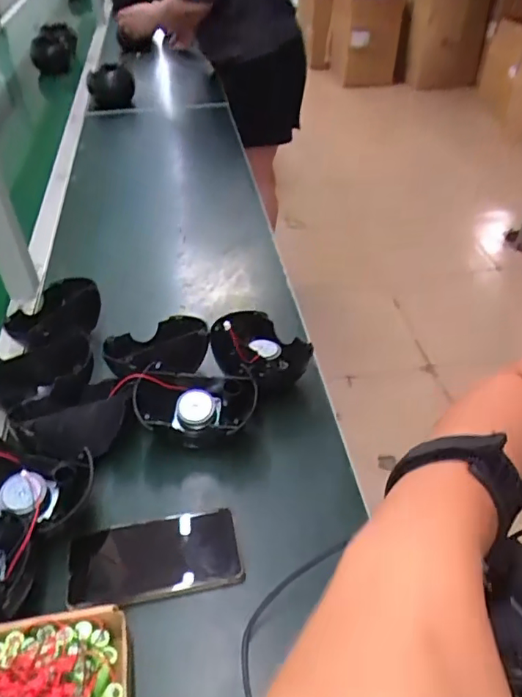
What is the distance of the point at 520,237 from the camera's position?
2304 millimetres

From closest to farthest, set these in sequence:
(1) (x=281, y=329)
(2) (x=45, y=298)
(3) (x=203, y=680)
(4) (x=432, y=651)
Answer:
(4) (x=432, y=651) < (3) (x=203, y=680) < (2) (x=45, y=298) < (1) (x=281, y=329)

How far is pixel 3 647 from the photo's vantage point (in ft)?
1.38

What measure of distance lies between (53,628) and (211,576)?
142mm

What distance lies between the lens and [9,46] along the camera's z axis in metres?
2.20

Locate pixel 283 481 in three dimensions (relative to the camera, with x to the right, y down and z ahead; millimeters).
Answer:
(25, 151, 600)

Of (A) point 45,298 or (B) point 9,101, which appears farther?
(B) point 9,101

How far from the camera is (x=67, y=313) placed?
28.98 inches

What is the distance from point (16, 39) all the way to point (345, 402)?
1.92 metres

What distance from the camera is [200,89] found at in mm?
2009

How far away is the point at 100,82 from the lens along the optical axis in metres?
1.51

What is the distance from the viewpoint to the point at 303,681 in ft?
0.47

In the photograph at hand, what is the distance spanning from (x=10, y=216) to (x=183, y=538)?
1.630 feet

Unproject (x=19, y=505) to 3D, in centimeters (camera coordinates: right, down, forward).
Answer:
(-23.9, 15.5, 52.3)

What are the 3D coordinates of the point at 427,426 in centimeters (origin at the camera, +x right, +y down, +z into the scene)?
(57.2, 26.8, 181.6)

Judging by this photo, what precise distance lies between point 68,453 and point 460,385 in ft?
4.77

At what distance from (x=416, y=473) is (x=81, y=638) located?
33.3 cm

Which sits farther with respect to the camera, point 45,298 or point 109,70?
point 109,70

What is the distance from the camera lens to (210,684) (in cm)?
44.7

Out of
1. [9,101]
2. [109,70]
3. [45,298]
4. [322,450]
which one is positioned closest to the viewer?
[322,450]

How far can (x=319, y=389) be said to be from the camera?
0.66 metres

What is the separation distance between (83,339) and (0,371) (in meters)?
0.11

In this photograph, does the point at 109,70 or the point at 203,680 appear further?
the point at 109,70
